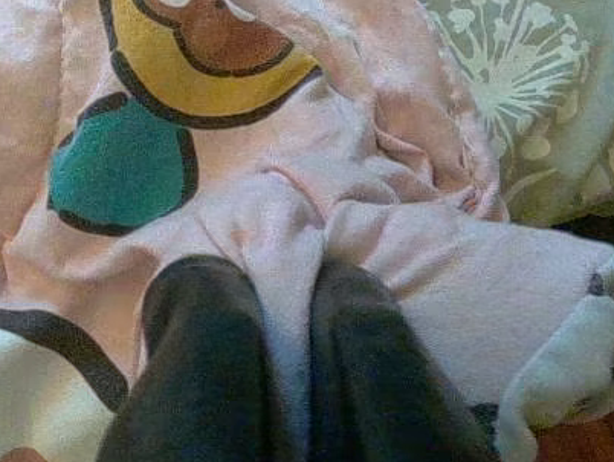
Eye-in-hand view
Q1. Give me the depth of point [513, 450].
(A) 48 millimetres (B) 89 millimetres
A1. (B)

Q2. What's the camera's distance to point [304, 418]?
(A) 76 millimetres (B) 323 millimetres (C) 156 millimetres
A2. (A)

Q3. i need the depth for point [176, 273]
(A) 82 millimetres (B) 14 millimetres (C) 46 millimetres (D) 26 millimetres
A3. (A)

Q4. Tell me by how much point [87, 115] is farther from the camera than point [261, 191].
(A) 10 millimetres (B) 5 millimetres (C) 21 millimetres
A4. (C)

Q5. Please compare point [491, 276] and point [394, 133] and say which is nearer to the camera.
(A) point [394, 133] (B) point [491, 276]
A5. (B)

Q6. Say how far point [491, 276] is from point [261, 191].
(A) 29 millimetres (B) 42 millimetres
A6. (B)

